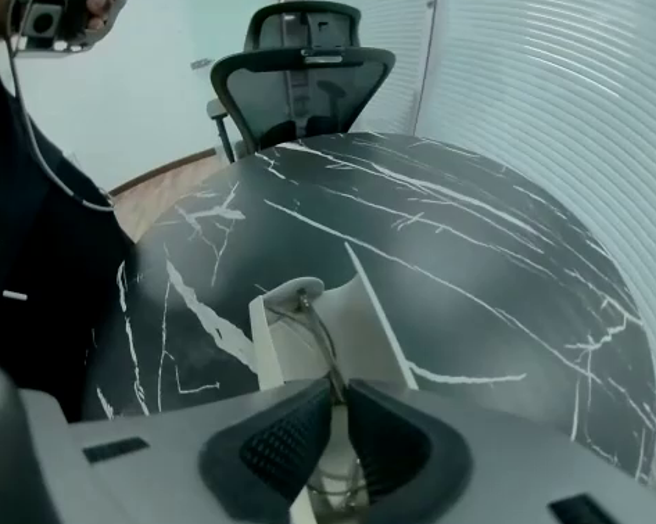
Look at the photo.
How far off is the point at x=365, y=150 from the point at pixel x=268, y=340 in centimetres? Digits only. 36.4
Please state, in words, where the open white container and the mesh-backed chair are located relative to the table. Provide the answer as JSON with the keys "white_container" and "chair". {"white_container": "on the table", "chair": "next to the table, at its far side"}
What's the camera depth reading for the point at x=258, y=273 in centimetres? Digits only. 18.9
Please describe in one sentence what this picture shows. A gripper with two dark, textured fingers is positioned at an open white container holding a slender metallic object, on a black table with white marble-like veining, with a mesh-backed office chair behind it and a person in dark clothing at the left.
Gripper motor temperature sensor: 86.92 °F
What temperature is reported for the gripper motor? 86.92 °F
